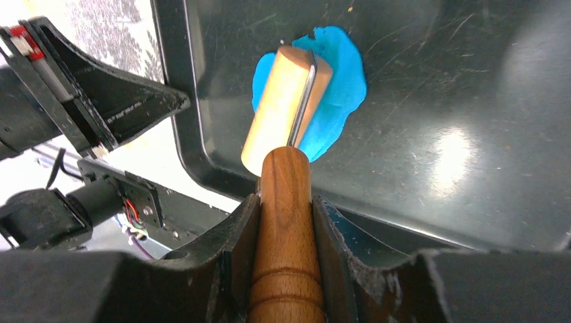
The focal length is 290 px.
- quick check: the surface at [40, 151] or the surface at [316, 266] closer to cam? Tell me briefly.
- The surface at [316, 266] is nearer the lens.
- Which sits further from the lens, the surface at [419, 62] or the surface at [168, 110]? Tell me briefly.
- Looks like the surface at [168, 110].
- What's the depth of the surface at [198, 298] in this frame? Tell me briefly.
- 5.5 cm or so.
- Which is closest to the camera between the surface at [323, 21] and the surface at [125, 155]? Tell me briefly.
- The surface at [323, 21] is the nearer one.
- Work out how far the surface at [316, 266] is from the surface at [323, 21]. Tell me briefly.
- 16.9 cm
- Q: distance between the surface at [125, 155] and the surface at [198, 298]? Tell me briefly.
- It comes to 43.1 cm.
